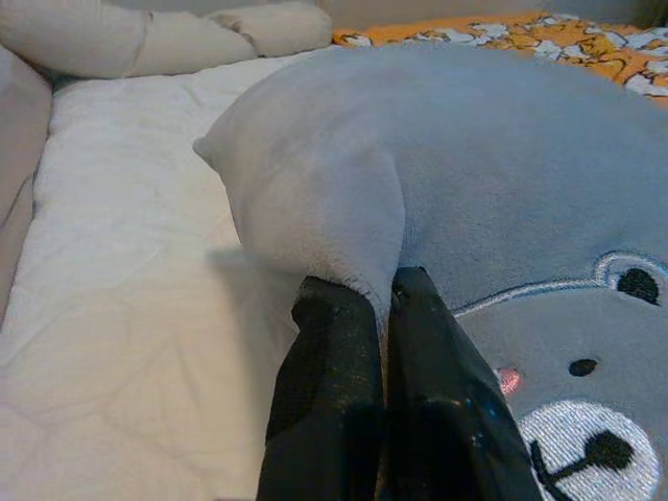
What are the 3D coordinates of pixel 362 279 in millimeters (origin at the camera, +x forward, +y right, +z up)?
(81, 5, -5)

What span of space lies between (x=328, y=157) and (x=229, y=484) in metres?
0.245

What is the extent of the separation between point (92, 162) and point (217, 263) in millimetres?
339

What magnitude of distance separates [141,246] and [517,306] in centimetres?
44.7

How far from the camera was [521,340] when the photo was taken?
0.339ft

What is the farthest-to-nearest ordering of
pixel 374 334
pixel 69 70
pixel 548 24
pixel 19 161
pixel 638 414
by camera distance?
1. pixel 548 24
2. pixel 69 70
3. pixel 19 161
4. pixel 638 414
5. pixel 374 334

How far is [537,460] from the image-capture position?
0.085 m

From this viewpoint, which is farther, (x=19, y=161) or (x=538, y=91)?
(x=19, y=161)

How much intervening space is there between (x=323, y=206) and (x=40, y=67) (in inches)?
42.20

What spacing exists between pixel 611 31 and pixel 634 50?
0.192 m

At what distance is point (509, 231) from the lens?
0.369 ft

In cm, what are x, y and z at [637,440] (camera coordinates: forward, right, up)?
(8.9, 6.3, -3.9)

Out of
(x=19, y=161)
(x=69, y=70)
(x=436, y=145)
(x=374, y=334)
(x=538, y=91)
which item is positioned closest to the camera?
(x=374, y=334)

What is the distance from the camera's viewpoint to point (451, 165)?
0.377 feet

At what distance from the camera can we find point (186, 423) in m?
0.307

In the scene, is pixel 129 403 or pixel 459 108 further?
pixel 129 403

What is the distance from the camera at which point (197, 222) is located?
0.507 meters

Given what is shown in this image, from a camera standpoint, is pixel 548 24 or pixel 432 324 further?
pixel 548 24

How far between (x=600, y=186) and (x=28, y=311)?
45.8 centimetres

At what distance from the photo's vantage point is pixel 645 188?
118 mm

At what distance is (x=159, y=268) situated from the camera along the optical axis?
44.1 centimetres

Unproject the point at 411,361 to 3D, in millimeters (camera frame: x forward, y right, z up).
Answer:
(65, 11, -17)

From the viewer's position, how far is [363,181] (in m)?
0.106
